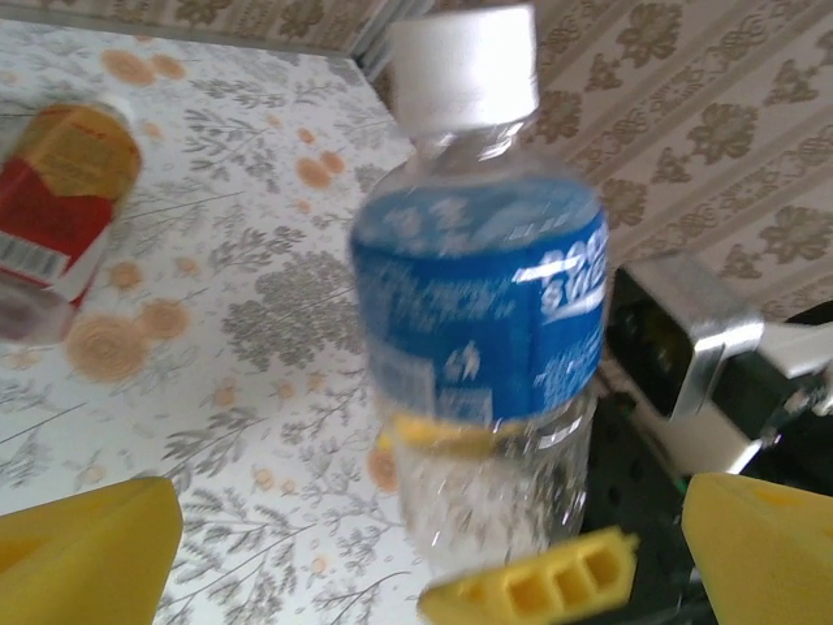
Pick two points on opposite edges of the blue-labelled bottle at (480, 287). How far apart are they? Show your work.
True size ~ 5.8 cm
Edge pixels: (359, 305), (605, 270)
Size in the image = sqrt((605 - 359)**2 + (305 - 270)**2) = 248 px
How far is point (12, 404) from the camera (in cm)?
26.9
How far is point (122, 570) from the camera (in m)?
0.077
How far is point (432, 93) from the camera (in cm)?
11.1
